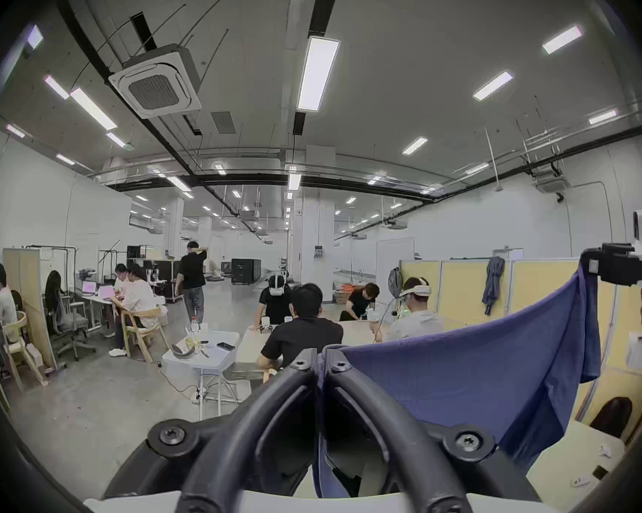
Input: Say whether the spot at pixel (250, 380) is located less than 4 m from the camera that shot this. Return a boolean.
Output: true
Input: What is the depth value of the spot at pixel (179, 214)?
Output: 6.12 m
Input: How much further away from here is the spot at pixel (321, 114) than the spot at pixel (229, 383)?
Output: 3.30 m
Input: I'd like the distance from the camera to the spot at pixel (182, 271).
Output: 2.98 m
